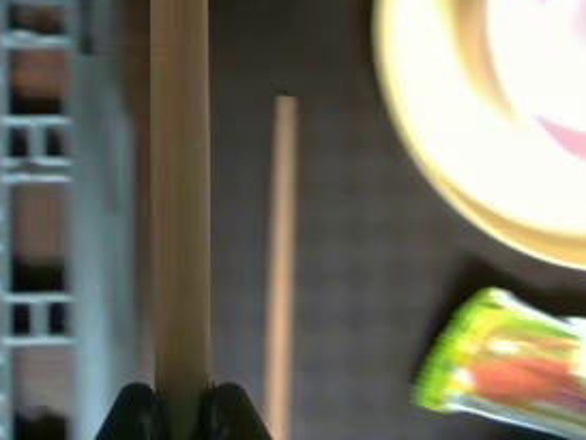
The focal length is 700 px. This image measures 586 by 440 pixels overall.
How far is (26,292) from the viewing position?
0.247m

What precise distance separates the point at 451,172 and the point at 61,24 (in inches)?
6.39

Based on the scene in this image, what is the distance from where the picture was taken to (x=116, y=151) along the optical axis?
18.0cm

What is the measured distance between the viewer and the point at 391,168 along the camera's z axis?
0.294 m

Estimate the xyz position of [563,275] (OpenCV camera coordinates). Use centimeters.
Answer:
(10.9, 2.2, 31.1)

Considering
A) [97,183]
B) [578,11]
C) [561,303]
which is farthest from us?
[561,303]

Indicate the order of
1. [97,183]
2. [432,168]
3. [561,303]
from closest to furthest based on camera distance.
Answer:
[97,183]
[432,168]
[561,303]

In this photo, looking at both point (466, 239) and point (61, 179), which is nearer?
point (61, 179)

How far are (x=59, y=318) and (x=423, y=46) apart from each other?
176 millimetres

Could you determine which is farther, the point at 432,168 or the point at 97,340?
the point at 432,168

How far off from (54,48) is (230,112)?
74 mm

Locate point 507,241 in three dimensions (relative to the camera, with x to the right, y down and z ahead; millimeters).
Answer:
(82, 8, 292)

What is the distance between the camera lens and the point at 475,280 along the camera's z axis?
30.2 cm

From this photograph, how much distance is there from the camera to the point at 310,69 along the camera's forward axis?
0.287 meters

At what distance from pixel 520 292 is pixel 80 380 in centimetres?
19.6

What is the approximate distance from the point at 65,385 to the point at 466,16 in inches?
8.30

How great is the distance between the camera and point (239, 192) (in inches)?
10.99

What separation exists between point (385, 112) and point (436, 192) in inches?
1.52

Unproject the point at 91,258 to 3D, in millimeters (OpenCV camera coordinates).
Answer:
(-51, 10, 173)

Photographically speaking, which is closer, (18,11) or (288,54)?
(18,11)

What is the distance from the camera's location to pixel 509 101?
0.832 ft

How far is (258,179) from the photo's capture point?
281 millimetres

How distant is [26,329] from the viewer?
248mm
